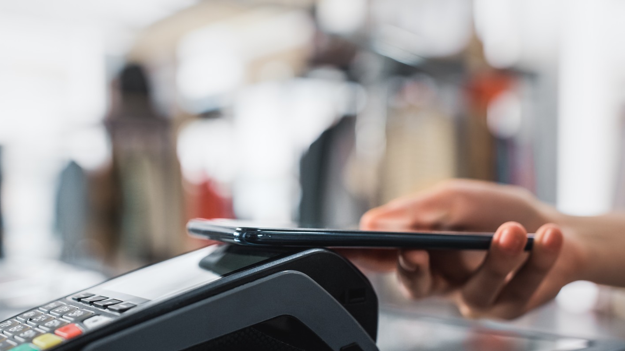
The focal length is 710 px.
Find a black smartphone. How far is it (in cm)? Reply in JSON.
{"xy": [336, 236], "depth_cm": 30.9}
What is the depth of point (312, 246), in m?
0.31
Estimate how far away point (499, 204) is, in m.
0.51
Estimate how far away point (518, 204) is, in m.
0.51
